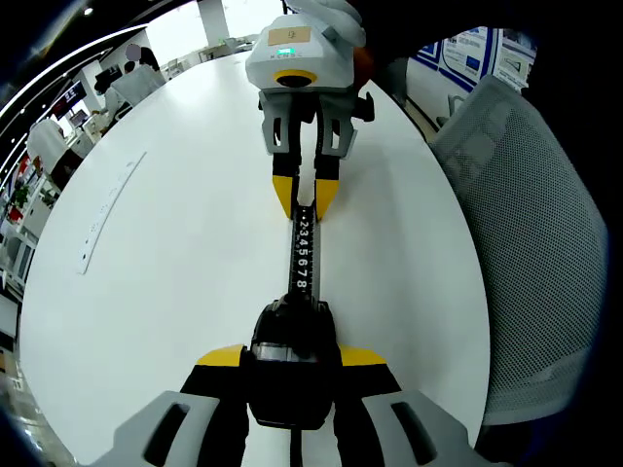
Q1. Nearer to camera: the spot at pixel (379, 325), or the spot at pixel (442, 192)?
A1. The spot at pixel (379, 325)

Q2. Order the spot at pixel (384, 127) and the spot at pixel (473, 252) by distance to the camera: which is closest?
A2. The spot at pixel (473, 252)

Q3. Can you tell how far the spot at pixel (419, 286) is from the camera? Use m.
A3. About 0.176m

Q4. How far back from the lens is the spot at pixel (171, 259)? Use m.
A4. About 0.205m

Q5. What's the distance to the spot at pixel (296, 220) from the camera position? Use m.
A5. About 0.207m

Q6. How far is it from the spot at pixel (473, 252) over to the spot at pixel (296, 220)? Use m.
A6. About 0.219m

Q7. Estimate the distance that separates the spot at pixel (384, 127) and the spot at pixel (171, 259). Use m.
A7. About 0.391m

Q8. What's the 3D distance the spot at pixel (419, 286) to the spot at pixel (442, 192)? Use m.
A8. About 0.150m

